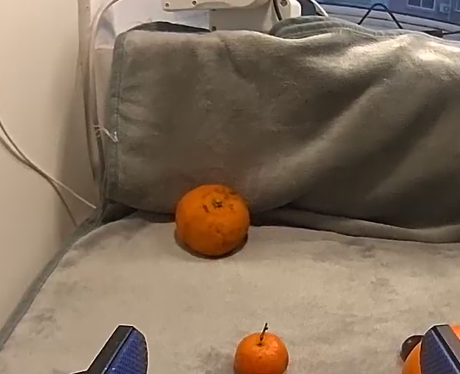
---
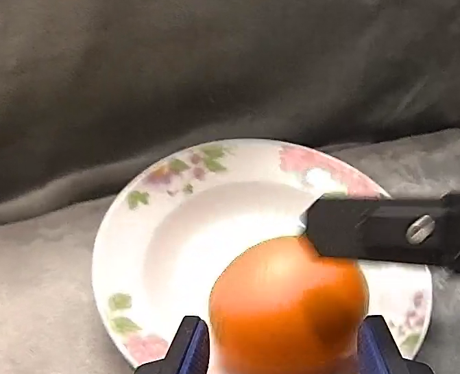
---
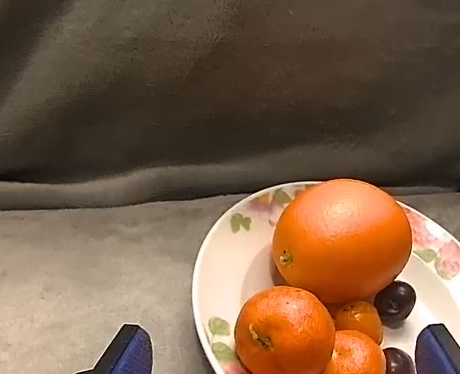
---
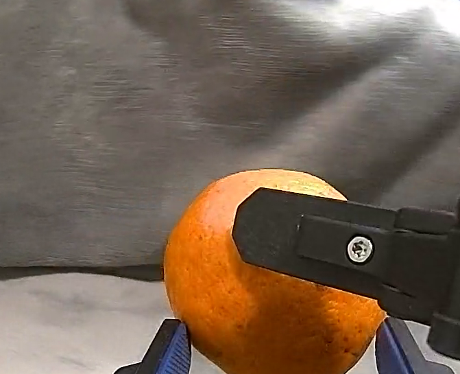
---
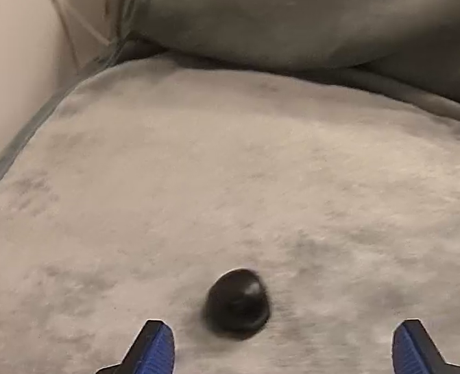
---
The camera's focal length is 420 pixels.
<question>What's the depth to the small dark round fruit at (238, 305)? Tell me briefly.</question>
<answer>Its depth is about 0.156 m.</answer>
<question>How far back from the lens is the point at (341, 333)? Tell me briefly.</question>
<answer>Estimated at 0.165 m.</answer>
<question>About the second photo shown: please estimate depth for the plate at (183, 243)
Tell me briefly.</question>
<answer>Depth: 0.249 m.</answer>
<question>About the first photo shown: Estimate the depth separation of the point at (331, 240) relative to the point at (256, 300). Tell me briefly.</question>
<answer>The point at (331, 240) is farther by 0.076 m.</answer>
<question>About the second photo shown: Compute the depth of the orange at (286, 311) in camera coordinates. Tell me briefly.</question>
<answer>0.149 m, roughly.</answer>
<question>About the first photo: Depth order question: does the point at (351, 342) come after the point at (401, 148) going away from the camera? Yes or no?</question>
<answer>no</answer>
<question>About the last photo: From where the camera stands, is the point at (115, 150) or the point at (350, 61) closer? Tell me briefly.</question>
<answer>The point at (115, 150) is in front.</answer>
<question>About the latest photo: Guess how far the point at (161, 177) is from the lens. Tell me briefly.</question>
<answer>The point at (161, 177) sits about 0.230 m away.</answer>
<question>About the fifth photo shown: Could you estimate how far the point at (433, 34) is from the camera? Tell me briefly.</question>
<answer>Maybe 0.296 m.</answer>
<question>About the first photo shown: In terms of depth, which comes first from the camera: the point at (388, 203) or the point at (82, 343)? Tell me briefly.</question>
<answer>The point at (82, 343) is nearer.</answer>
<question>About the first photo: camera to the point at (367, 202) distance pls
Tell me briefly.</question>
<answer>About 0.434 m from the camera.</answer>
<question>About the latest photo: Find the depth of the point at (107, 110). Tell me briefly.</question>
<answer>Around 0.275 m.</answer>
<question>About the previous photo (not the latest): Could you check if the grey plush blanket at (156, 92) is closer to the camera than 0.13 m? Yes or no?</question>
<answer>no</answer>
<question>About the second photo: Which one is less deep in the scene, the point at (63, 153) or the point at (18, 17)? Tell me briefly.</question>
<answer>That's the point at (18, 17).</answer>
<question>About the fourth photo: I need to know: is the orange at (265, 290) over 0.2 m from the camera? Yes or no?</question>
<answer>no</answer>
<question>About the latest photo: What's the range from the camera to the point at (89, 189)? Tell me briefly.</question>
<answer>That's 0.218 m.</answer>
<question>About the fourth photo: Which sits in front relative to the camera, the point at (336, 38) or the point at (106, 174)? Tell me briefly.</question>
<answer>the point at (336, 38)</answer>
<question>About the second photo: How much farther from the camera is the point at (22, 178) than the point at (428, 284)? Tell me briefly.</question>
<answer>The point at (22, 178) is farther by 0.064 m.</answer>
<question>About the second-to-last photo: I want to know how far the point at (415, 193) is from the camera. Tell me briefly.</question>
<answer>Depth: 0.261 m.</answer>
